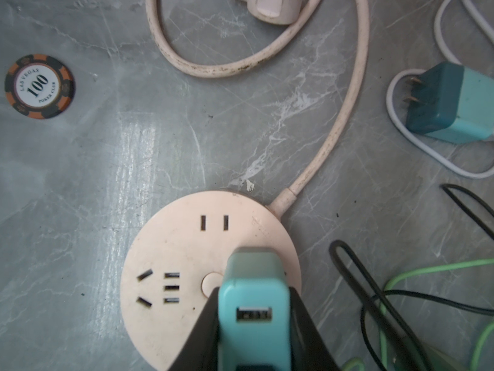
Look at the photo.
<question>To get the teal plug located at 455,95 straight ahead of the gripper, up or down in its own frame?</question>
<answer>Move up.</answer>
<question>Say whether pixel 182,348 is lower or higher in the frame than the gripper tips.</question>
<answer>Pixel 182,348 is lower in the frame.</answer>
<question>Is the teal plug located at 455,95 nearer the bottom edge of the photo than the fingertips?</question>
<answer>No.</answer>
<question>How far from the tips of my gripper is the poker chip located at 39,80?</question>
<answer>The gap is 0.186 metres.</answer>
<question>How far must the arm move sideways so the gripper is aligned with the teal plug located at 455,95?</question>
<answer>My estimate is 0.130 metres to the right.</answer>
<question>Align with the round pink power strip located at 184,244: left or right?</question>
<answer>Should be left.</answer>
